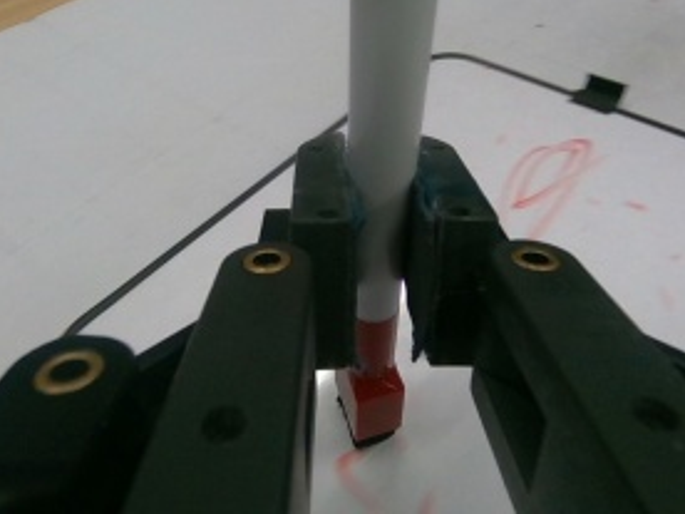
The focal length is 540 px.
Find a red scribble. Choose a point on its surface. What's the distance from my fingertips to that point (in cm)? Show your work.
Where the fingertips would meet: pixel (366, 193), depth: about 10.8 cm
Red scribble: pixel (522, 197), depth: about 18.0 cm
Forward = object depth - fingertip depth = 18.0 - 10.8 = 7.2 cm
Right of the fingertips: about 5.5 cm
Down from the fingertips: about -0.2 cm
Straight-line distance = sqrt(forward^2 + right^2 + down^2) = sqrt(7.2^2 + 5.5^2 + (-0.2)^2) = 9.1 cm
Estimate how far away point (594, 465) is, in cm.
4.9
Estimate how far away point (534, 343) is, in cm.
6.2
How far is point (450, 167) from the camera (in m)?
0.094
